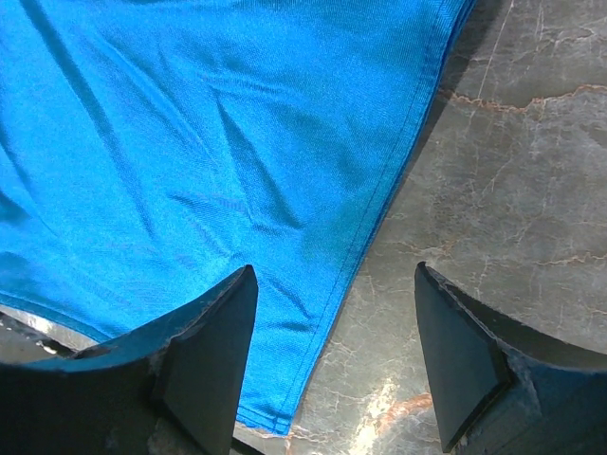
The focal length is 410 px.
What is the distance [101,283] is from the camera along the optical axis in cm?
23.1

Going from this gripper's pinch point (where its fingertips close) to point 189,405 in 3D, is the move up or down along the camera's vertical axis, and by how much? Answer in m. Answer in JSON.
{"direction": "down", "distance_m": 0.019}

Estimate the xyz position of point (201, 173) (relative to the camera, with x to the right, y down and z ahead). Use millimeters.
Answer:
(-45, -24, 188)

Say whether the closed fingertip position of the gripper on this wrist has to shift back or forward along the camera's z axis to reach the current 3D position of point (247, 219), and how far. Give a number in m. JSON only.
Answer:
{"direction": "forward", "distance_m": 0.037}

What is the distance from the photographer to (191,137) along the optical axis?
0.606 feet

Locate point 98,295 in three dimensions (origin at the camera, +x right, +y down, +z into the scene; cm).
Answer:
(-11.2, 3.7, 23.5)

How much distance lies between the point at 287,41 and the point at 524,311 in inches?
5.51

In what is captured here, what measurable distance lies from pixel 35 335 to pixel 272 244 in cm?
18.9

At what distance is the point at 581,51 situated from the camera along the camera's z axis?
0.407 feet

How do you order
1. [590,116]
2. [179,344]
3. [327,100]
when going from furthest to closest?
[327,100]
[590,116]
[179,344]

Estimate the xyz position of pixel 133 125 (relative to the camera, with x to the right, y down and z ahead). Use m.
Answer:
(-0.077, -0.046, 0.194)

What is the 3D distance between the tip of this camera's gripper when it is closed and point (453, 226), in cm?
5.1

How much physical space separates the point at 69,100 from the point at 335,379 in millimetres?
183

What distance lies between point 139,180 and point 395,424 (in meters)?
0.169

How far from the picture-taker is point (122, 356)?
7.4 centimetres

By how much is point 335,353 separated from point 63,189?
16.1cm

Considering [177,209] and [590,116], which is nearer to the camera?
[590,116]

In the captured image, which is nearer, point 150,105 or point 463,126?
point 463,126

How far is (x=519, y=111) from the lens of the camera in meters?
0.136

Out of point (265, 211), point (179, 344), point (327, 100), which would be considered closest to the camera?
point (179, 344)

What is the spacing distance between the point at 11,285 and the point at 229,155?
0.527 ft

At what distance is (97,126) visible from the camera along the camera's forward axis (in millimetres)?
201

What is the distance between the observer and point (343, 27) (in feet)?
0.485

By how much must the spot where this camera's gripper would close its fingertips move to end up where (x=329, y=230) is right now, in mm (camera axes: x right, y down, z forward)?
(0, -16, 25)

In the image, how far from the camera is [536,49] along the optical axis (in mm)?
129

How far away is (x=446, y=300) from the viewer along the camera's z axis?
105 millimetres
